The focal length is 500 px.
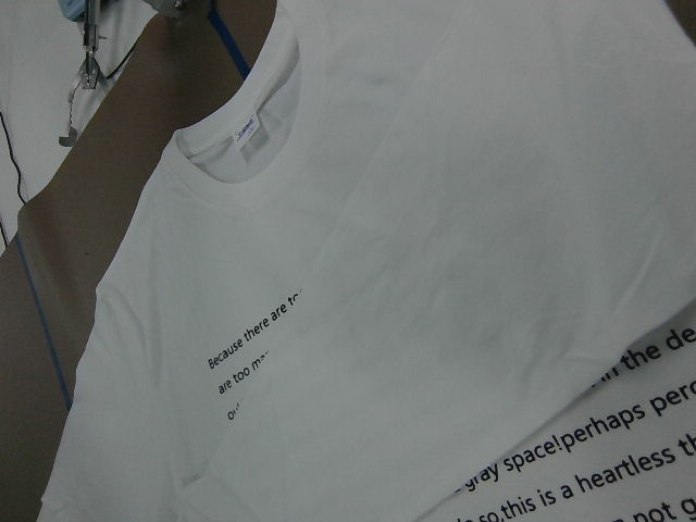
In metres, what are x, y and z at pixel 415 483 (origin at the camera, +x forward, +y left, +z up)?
(0.319, -0.042, -0.142)

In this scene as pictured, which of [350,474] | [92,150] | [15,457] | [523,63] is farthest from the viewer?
[15,457]

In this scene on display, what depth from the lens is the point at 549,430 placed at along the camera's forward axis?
0.276 meters

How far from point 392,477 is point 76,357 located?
394 millimetres

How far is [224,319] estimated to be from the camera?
1.380 ft

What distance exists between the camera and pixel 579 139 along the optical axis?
0.883ft

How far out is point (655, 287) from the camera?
9.65 inches

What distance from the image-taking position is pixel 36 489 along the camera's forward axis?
1.933 ft

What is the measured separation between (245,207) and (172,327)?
138 millimetres

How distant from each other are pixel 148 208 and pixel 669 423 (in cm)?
44.1

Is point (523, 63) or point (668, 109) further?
point (523, 63)

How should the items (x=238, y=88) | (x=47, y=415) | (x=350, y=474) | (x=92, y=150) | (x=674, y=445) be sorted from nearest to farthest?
(x=674, y=445) < (x=350, y=474) < (x=238, y=88) < (x=92, y=150) < (x=47, y=415)

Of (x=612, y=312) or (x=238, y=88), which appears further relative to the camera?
(x=238, y=88)

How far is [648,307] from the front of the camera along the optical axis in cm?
24.6

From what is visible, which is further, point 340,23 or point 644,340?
point 340,23

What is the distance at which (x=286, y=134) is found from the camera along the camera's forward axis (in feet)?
1.276

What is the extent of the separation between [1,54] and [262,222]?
2.687 ft

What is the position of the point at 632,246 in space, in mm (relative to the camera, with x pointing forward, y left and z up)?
(252, -142, 7)

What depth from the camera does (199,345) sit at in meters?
0.437

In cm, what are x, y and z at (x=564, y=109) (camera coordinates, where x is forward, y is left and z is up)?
(27.4, -11.7, 8.2)

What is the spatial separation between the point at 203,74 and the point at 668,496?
17.51 inches

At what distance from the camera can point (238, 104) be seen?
1.364 ft

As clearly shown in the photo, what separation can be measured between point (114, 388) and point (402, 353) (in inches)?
12.98
